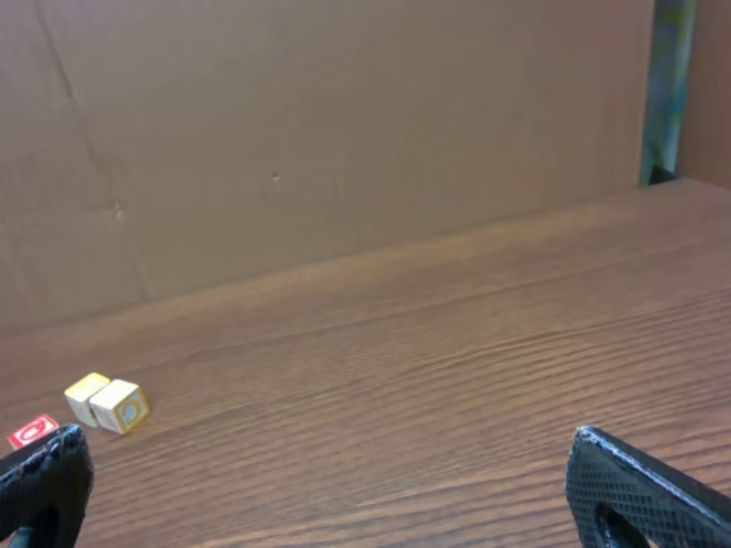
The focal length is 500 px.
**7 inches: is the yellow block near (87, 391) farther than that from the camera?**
Yes

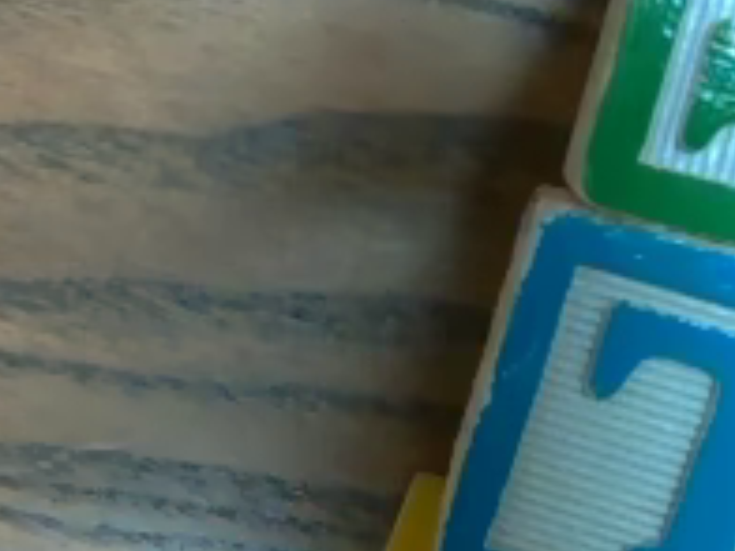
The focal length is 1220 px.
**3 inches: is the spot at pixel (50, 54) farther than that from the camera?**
Yes

